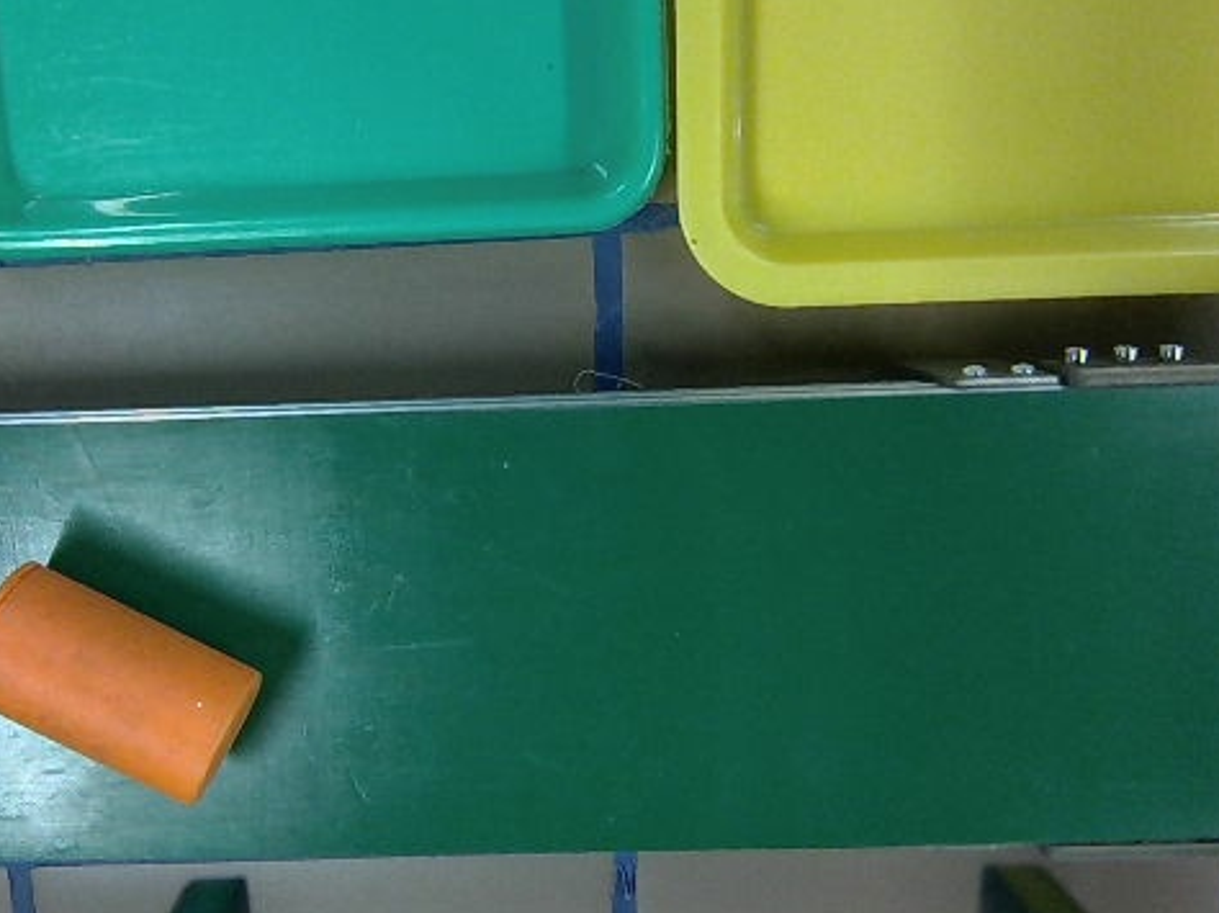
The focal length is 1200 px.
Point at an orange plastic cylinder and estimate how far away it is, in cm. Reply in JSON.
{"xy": [60, 659], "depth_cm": 36.2}
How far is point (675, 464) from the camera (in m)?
0.37
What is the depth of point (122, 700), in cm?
36.3
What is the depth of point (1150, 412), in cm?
36.2
